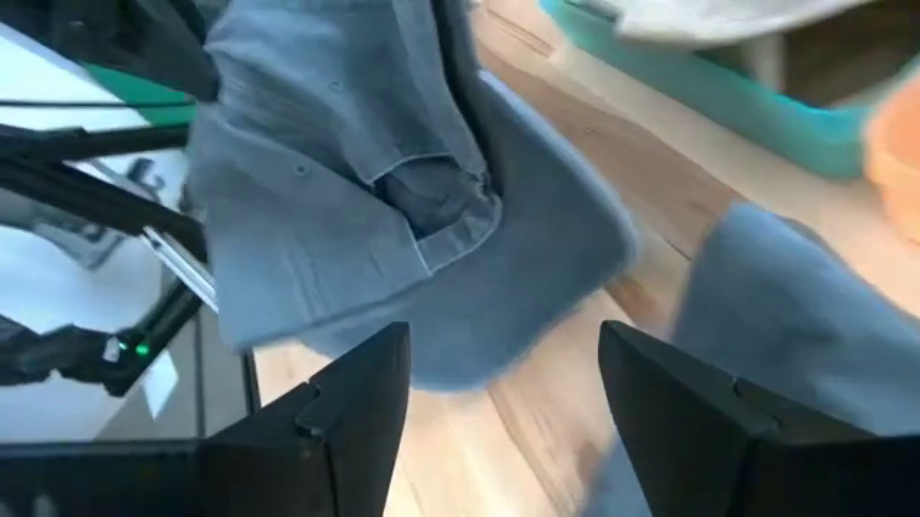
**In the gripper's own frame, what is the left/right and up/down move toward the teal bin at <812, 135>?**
Right by 13.6 cm, up by 3.6 cm.

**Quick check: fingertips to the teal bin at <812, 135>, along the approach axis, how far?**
10.6 cm.

